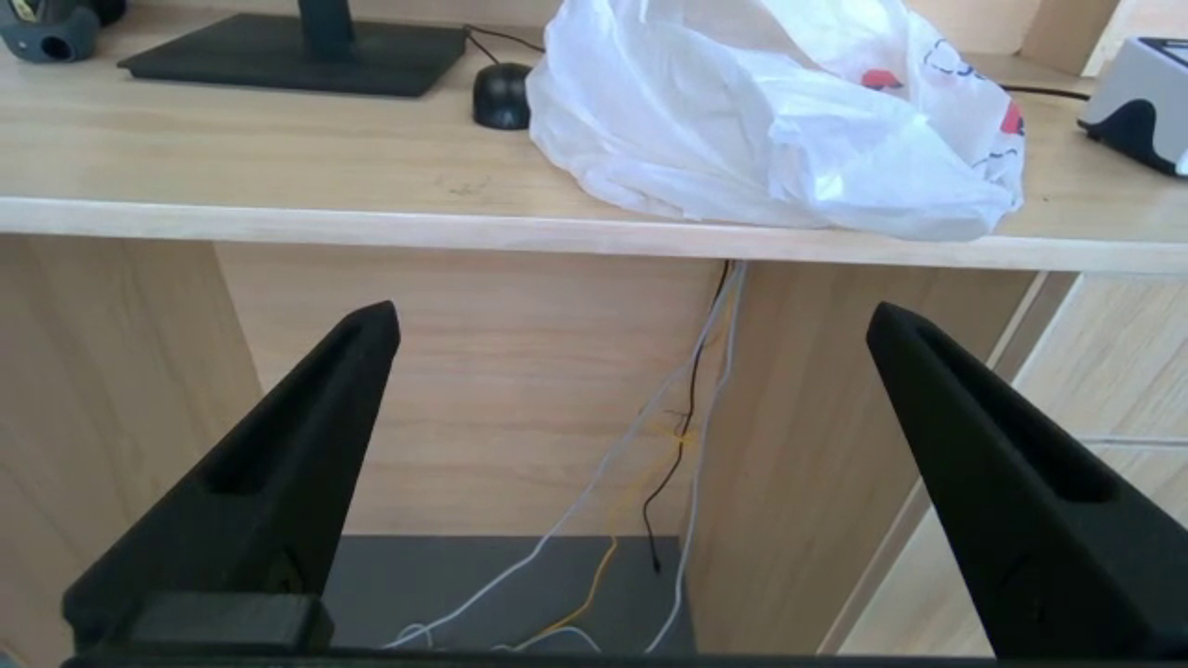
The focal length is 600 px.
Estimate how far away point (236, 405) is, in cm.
89.1
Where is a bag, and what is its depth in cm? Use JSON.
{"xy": [765, 112], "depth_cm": 21.9}
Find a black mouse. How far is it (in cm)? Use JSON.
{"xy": [502, 95], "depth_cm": 41.3}
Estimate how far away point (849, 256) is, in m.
0.32
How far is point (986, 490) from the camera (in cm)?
9.0
